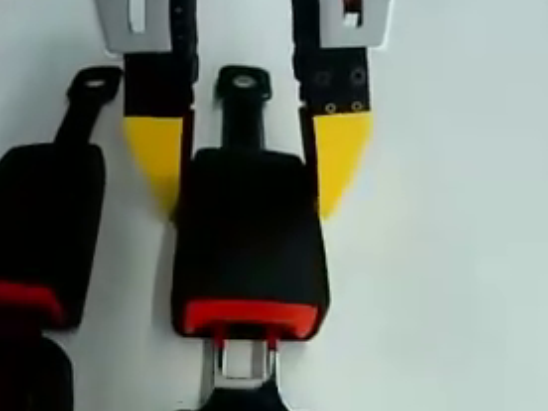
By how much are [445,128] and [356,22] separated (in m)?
0.137

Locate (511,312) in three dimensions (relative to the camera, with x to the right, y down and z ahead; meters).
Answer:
(0.118, 0.047, 0.179)

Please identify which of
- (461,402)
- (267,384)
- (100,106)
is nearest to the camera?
(267,384)

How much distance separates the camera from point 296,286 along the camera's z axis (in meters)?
0.134

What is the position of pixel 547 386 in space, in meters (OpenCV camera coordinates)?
(0.135, 0.079, 0.159)

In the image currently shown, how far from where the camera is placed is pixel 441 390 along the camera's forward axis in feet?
0.493

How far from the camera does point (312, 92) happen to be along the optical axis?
0.491 feet

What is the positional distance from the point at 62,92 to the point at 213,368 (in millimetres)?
181

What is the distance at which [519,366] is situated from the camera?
16.3cm

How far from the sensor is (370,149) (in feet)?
0.735

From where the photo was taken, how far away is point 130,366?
13.6 centimetres

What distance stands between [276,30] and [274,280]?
214mm

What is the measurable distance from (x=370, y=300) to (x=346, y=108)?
78 millimetres

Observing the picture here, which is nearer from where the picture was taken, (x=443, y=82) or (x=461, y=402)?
(x=461, y=402)

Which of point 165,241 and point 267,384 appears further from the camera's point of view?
point 165,241

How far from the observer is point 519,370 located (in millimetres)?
161

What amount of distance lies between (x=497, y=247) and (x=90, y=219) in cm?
19.5

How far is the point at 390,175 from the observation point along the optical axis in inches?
8.46

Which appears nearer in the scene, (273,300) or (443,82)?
(273,300)

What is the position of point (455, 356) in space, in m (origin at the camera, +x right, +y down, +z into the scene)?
(0.079, 0.061, 0.160)

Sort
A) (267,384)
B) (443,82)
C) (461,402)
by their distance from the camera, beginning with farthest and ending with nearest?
(443,82), (461,402), (267,384)

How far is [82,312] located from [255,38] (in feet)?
0.702

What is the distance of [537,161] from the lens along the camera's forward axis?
0.847 feet
